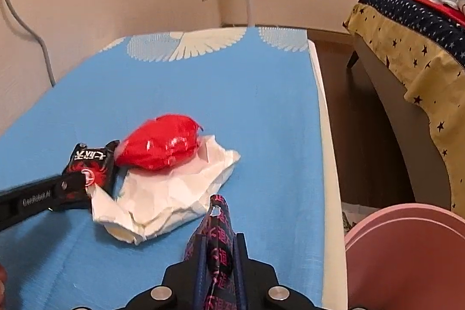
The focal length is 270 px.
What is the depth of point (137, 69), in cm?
41.7
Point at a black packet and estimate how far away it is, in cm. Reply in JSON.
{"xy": [95, 163], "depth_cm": 22.6}
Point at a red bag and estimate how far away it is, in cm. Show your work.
Position in the image: (165, 142)
Edge pixels: (114, 159), (198, 130)
Apparent size = √((198 − 114)² + (159 − 130)²) = 89 px
True size ≈ 8.0 cm
Distance = focal length × true size ÷ apparent size = 270 × 8.0 ÷ 89 = 24.3 cm
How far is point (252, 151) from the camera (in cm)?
24.1
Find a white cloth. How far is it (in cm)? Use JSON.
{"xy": [155, 202], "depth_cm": 20.4}
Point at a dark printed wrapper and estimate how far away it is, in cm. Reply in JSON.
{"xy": [220, 266], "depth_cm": 10.1}
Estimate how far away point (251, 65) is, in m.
0.37
